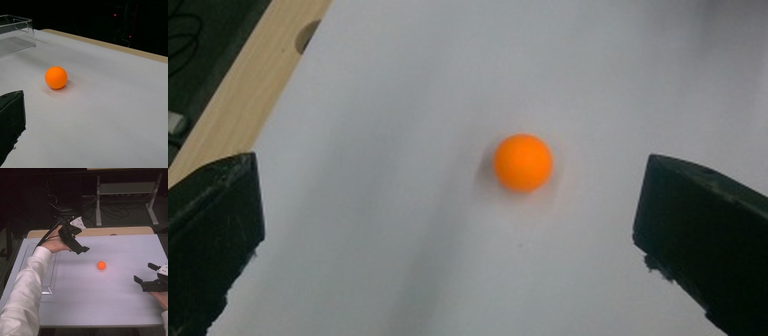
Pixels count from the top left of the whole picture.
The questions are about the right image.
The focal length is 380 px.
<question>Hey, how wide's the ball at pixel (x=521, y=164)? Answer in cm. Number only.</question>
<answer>4.2</answer>
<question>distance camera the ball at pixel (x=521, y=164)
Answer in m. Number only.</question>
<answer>0.254</answer>
